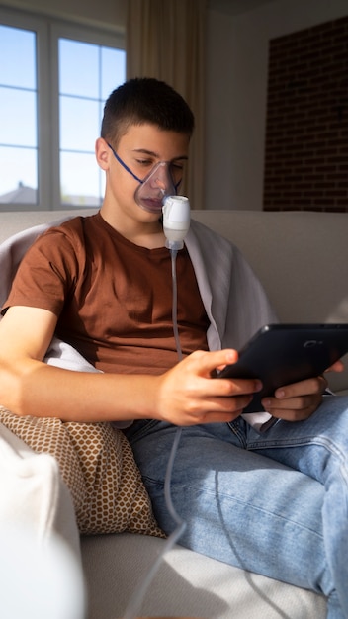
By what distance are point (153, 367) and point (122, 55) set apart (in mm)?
5062

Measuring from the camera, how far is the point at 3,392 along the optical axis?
1.05m

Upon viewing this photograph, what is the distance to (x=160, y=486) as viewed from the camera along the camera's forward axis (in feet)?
3.56

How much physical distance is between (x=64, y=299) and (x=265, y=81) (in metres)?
5.35

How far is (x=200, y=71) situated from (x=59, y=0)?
1396 millimetres

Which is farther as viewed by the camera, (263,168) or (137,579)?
(263,168)

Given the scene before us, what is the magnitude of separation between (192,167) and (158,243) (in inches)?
184

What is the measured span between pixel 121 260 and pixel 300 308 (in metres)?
0.75

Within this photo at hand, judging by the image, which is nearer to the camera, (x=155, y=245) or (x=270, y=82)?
(x=155, y=245)

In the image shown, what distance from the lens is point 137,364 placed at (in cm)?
127

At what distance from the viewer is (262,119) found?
19.9ft

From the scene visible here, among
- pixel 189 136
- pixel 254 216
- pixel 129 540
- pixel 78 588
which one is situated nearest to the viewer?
pixel 78 588

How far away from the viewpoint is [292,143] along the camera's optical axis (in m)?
5.77

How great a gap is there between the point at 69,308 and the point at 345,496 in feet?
2.08

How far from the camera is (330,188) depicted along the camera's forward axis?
5465 mm

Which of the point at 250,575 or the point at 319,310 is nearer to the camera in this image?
the point at 250,575

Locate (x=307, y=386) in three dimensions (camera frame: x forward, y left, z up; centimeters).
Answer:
(103, -21, -12)

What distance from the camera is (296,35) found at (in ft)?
18.5

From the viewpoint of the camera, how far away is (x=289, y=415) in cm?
108

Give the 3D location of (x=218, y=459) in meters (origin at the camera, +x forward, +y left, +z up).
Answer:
(1.07, -0.07, -0.25)

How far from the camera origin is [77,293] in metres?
1.26

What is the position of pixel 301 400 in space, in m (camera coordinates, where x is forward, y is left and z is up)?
(1.05, -0.21, -0.15)

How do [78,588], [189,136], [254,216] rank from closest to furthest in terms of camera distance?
[78,588] → [189,136] → [254,216]
